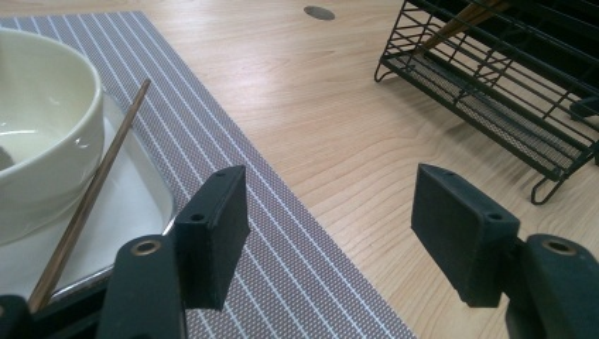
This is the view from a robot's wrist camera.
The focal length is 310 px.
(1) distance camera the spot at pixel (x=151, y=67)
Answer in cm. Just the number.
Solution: 29.0
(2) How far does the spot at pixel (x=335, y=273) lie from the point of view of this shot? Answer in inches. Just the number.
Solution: 7.4
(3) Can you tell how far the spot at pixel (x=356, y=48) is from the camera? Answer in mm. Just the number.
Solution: 414
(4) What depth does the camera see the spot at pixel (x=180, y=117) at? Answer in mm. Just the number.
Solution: 252
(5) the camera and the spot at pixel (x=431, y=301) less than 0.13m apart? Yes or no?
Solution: No
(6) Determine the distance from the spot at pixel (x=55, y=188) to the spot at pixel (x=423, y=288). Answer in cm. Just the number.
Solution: 20.9
